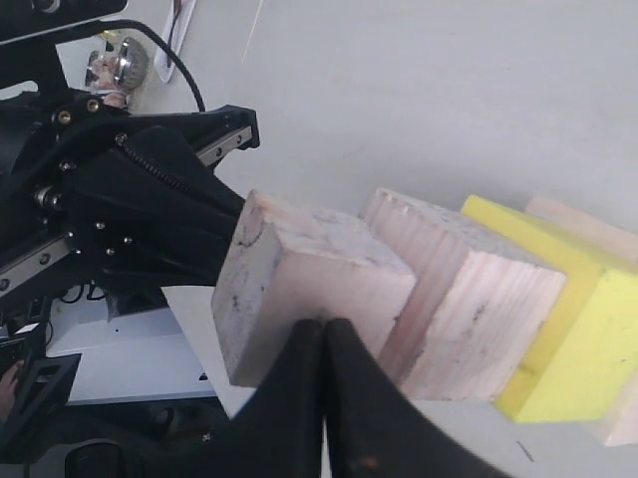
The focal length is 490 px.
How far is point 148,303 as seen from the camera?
1.39 meters

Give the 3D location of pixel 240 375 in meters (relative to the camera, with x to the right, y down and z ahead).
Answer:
(-0.019, 0.038, 0.121)

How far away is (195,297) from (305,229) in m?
0.66

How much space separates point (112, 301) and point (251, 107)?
904 millimetres

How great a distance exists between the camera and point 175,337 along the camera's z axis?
53.19 inches

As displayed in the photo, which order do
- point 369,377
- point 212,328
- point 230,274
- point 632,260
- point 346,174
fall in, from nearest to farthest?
1. point 369,377
2. point 230,274
3. point 632,260
4. point 346,174
5. point 212,328

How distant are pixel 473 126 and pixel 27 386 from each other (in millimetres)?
1379

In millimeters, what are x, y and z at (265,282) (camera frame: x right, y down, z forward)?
(-12, 15, 115)

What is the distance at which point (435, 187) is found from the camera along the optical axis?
1.312ft

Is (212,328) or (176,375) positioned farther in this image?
(176,375)

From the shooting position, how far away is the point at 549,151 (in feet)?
1.07

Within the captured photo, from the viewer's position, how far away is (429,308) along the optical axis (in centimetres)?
13.8

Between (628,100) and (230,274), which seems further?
(628,100)

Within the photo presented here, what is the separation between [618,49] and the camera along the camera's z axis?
30.3 centimetres

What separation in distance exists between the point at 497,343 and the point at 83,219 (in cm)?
17.0

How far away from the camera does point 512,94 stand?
35.9 centimetres

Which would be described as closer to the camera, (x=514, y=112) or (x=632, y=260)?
(x=632, y=260)

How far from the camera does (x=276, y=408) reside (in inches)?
3.08

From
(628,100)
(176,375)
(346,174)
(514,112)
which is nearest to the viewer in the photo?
(628,100)

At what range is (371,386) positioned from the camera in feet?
0.28

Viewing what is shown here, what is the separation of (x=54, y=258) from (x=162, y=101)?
3.230 ft

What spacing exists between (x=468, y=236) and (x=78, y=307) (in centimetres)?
147.1

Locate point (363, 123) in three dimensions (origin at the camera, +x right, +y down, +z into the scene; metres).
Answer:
(0.047, -0.097, 0.496)
